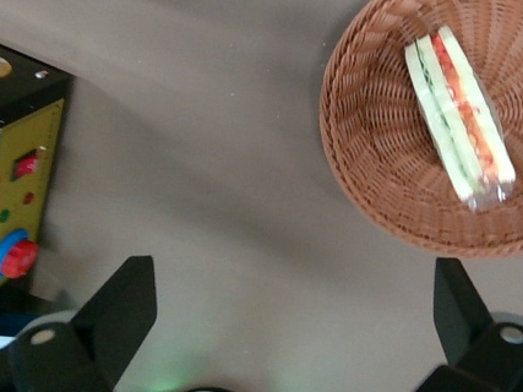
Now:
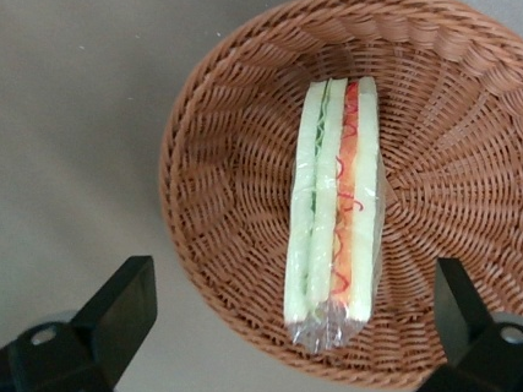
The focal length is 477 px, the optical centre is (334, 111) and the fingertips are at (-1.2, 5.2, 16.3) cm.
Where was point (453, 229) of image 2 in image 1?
out of view
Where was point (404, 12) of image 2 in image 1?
out of view
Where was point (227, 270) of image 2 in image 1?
[395, 206]
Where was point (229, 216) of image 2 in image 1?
[380, 169]
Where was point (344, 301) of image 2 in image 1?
[495, 171]
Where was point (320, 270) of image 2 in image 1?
[470, 158]
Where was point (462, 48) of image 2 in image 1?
out of view
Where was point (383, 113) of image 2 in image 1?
[463, 47]
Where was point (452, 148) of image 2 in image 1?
[522, 51]
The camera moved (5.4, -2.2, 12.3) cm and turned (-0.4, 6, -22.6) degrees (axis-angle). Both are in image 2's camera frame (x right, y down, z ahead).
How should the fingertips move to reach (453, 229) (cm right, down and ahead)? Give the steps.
Match in image 1: out of view, so can't triangulate
Estimated depth ≈ 35.0 cm
Right of the camera = (x - centre x) × depth / focal length = (453 - 334) × 35.0 / 477 = 8.7 cm
Down from the camera = (y - centre y) × depth / focal length = (229 - 111) × 35.0 / 477 = 8.7 cm
Offset = (right, down, depth) - fingertips = (8.7, 8.7, 35.0) - (-1.2, 5.2, 16.3) = (9.9, 3.5, 18.7) cm
Between the fingers? no
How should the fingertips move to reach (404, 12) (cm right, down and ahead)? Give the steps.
Match in image 1: out of view, so can't triangulate
Estimated depth ≈ 27.2 cm
Right of the camera = (x - centre x) × depth / focal length = (404 - 334) × 27.2 / 477 = 4.0 cm
Down from the camera = (y - centre y) × depth / focal length = (12 - 111) × 27.2 / 477 = -5.6 cm
Offset = (right, down, depth) - fingertips = (4.0, -5.6, 27.2) - (-1.2, 5.2, 16.3) = (5.2, -10.8, 10.9) cm
Between the fingers? no
